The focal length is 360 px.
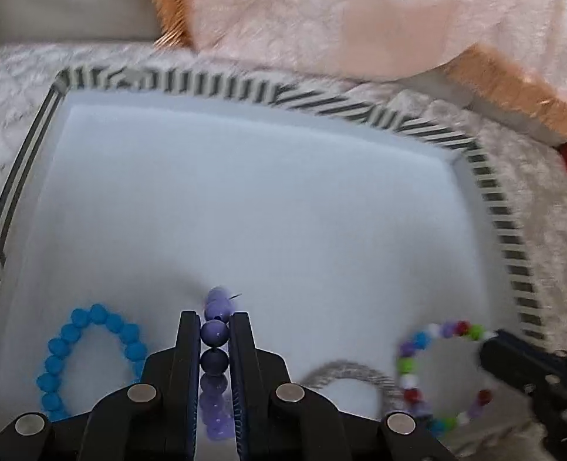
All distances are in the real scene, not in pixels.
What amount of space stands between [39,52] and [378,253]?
35.5 centimetres

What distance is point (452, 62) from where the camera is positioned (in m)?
0.321

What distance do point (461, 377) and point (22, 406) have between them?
251 mm

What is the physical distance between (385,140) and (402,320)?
0.143m

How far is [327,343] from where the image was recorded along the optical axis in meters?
0.187

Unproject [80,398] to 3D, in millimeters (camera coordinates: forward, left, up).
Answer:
(134, 90, -78)

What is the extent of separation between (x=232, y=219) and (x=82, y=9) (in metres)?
0.277

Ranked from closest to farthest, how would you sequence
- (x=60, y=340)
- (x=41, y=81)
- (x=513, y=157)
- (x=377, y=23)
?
(x=60, y=340) → (x=41, y=81) → (x=377, y=23) → (x=513, y=157)

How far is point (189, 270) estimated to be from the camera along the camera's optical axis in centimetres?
18.4

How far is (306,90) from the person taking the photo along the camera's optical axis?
9.32 inches

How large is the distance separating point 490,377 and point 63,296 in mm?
272

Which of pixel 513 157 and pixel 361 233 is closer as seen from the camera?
pixel 361 233

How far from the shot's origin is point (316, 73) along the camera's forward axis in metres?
0.318

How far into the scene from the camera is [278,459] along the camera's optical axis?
0.215ft

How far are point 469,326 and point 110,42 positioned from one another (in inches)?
15.30

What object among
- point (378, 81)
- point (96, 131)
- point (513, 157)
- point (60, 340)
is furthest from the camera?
point (513, 157)

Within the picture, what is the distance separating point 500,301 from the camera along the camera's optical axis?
0.783 feet

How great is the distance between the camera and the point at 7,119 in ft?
0.671

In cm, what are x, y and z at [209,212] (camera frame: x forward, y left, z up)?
(20.5, 4.2, 1.0)

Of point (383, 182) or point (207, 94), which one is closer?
point (207, 94)

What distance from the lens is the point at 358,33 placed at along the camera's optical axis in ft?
0.964

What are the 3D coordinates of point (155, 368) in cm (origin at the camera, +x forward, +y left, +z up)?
(8.6, 3.2, -3.7)
